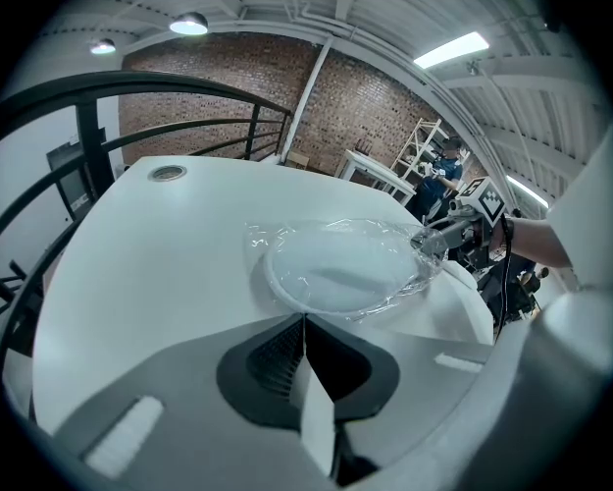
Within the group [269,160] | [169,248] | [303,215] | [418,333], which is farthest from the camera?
[269,160]

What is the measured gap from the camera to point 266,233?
6.83 inches

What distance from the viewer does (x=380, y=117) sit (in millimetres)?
2052

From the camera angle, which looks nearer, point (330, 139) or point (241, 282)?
point (241, 282)

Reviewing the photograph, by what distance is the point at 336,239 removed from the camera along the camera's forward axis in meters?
0.205

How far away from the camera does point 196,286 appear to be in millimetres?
104

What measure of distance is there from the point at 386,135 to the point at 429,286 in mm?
3264

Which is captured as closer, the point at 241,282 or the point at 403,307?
the point at 241,282

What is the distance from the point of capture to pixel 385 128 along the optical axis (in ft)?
7.110

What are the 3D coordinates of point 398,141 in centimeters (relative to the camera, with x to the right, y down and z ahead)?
(182.1, -202.1, 229.3)

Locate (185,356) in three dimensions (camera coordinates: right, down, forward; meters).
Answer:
(-0.081, 0.076, 0.069)

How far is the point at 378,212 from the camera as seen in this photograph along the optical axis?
1.186 ft

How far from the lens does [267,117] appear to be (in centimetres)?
218.7

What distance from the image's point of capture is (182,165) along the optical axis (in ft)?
0.669

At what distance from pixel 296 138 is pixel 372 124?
145.3 cm

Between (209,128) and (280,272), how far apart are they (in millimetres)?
3742

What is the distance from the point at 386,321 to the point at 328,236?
128mm

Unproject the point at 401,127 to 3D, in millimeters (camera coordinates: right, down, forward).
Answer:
(1828, -2242, 2096)

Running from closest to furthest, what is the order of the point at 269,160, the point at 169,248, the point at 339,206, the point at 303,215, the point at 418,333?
the point at 169,248, the point at 418,333, the point at 303,215, the point at 339,206, the point at 269,160

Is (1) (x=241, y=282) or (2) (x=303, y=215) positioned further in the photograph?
(2) (x=303, y=215)

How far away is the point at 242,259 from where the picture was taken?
138 millimetres

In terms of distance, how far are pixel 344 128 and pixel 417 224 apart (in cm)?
279.2

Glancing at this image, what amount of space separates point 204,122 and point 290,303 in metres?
1.005
